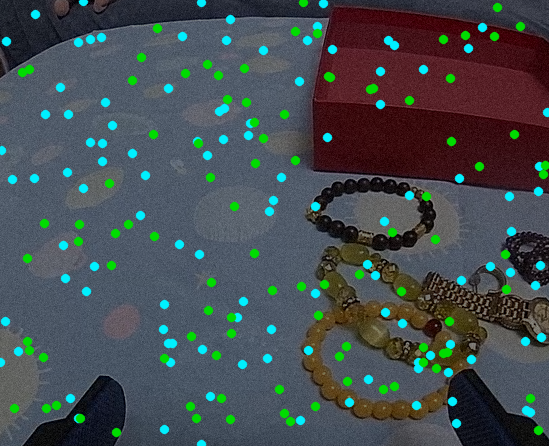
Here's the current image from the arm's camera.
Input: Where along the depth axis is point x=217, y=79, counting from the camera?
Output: That's 37.5 cm.
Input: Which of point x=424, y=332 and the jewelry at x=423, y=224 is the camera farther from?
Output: the jewelry at x=423, y=224
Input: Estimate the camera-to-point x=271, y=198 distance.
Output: Close to 23.9 cm.
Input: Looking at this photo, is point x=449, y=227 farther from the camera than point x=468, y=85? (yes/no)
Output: no
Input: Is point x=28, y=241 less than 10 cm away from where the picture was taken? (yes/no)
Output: no
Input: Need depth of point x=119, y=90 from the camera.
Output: The camera is 38.1 cm from point x=119, y=90.
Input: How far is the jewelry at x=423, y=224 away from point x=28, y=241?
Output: Straight line: 23.0 cm.
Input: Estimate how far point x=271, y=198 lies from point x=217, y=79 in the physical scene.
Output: About 18.9 cm apart.
